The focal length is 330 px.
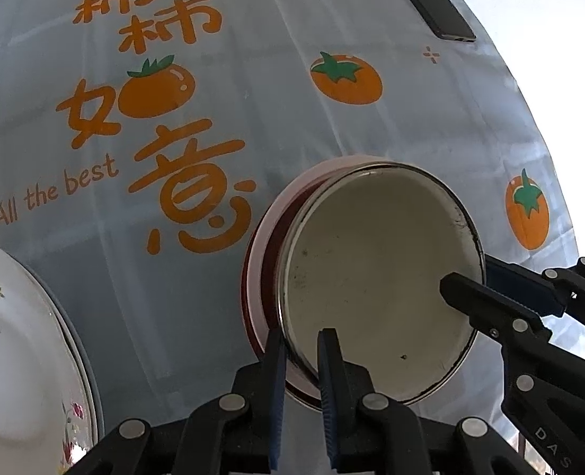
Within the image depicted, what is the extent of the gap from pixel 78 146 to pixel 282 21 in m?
0.192

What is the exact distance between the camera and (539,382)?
0.082m

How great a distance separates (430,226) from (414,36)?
24.3cm

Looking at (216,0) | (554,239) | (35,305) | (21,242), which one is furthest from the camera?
(554,239)

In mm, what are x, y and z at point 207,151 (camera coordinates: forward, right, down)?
(202, -55, -56)

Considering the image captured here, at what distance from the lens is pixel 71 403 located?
12.3 cm

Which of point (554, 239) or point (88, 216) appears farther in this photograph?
point (554, 239)

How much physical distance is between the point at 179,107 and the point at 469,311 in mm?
214

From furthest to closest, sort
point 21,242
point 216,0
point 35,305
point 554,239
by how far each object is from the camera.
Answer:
point 554,239 > point 216,0 > point 21,242 > point 35,305

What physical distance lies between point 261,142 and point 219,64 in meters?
0.075

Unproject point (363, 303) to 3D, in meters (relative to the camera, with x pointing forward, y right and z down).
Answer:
(0.165, 0.037, 0.034)

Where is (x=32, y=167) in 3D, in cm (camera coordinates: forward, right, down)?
(17.0, -18.1, -5.2)

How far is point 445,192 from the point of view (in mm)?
144

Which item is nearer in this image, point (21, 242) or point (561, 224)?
point (21, 242)

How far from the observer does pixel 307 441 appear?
185 millimetres

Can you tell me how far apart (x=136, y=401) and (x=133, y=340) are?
0.039m

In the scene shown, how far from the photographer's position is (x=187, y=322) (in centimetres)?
18.2

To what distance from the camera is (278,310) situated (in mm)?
114

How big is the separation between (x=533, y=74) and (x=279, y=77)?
2.451ft

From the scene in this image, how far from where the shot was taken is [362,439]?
0.067 m

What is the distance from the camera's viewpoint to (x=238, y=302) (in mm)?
191

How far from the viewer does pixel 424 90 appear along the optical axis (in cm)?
26.0

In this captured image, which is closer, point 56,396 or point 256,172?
point 56,396
